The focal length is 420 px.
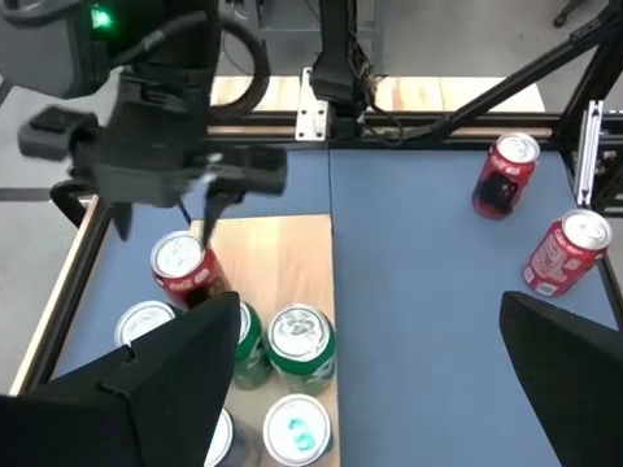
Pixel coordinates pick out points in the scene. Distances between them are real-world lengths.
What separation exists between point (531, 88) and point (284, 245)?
0.57 m

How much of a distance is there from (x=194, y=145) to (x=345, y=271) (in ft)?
1.18

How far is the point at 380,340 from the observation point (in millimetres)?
529

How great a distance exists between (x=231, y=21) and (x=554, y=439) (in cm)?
28.5

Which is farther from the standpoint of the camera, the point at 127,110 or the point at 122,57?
the point at 127,110

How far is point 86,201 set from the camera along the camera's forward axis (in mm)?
682

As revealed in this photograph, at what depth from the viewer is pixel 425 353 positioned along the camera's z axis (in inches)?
20.34

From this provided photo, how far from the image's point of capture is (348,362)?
518mm

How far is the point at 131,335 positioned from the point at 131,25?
0.27 m

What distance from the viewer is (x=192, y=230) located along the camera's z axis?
589 millimetres

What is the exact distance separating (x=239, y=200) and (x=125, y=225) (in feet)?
0.35

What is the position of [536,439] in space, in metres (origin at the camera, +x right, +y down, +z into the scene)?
(0.253, 0.231, 0.453)

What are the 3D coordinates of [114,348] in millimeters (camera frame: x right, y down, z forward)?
(-250, 147, 544)

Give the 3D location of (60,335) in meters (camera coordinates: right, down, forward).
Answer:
(-0.324, 0.132, 0.554)

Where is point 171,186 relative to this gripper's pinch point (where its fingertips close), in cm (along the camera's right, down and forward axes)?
(-10.1, -4.9, 15.5)

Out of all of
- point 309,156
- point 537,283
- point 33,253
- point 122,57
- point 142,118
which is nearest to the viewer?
point 122,57

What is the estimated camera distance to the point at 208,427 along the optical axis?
8.7cm

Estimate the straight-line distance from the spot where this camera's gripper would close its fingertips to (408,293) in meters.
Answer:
0.47

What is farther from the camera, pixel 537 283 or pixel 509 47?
pixel 509 47

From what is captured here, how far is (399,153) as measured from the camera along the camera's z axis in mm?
706

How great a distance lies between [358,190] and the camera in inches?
26.29

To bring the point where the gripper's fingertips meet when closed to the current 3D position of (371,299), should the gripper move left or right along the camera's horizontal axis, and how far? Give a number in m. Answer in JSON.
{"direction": "right", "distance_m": 0.066}

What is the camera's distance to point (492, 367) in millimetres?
500

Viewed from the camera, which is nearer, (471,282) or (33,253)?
(471,282)

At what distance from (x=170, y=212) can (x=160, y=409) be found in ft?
2.07

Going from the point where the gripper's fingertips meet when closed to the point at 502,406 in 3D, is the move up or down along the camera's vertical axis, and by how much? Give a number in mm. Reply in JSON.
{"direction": "down", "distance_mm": 182}

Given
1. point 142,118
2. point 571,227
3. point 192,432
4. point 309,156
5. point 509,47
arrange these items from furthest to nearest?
point 509,47, point 309,156, point 571,227, point 142,118, point 192,432
